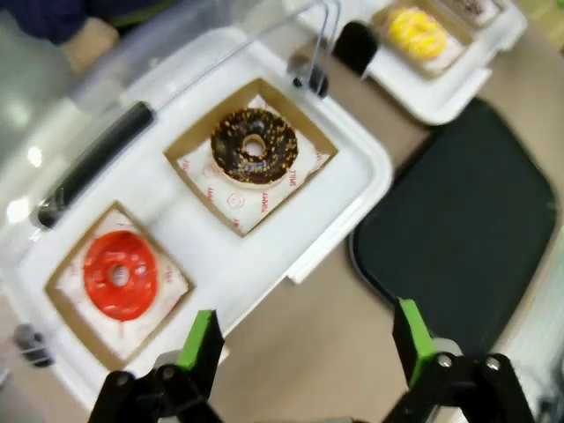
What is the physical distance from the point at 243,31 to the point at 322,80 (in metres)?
0.170

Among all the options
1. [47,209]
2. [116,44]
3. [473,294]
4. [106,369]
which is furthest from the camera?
[116,44]

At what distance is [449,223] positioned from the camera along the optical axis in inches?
14.47

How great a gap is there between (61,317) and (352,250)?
33.9cm

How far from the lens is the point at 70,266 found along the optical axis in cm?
31.4

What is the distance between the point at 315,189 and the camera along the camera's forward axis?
35.8 centimetres

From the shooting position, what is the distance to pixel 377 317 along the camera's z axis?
340 mm

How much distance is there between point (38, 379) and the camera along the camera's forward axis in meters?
0.291

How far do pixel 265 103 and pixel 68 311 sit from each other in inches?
13.32

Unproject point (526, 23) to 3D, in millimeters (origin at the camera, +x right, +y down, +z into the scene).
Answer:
(562, -443, 474)

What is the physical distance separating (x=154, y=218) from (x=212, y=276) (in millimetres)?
92

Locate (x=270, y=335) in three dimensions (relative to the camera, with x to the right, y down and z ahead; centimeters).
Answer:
(-1.2, 12.9, 33.0)

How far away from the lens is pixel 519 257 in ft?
1.206

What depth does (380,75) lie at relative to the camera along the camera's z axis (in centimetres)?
37.2

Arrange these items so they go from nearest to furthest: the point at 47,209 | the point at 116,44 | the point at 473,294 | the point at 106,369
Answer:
the point at 47,209 < the point at 106,369 < the point at 473,294 < the point at 116,44

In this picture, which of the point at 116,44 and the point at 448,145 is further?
the point at 116,44

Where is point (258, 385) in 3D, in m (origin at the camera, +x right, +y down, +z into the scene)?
(-0.025, 0.186, 0.318)

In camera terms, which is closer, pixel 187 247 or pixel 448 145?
pixel 187 247

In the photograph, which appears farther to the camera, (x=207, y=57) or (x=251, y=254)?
(x=207, y=57)

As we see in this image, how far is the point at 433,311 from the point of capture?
34.6 cm

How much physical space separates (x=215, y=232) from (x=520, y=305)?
42.6 centimetres

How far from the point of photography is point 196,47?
1.274 ft

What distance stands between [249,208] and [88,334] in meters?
0.237
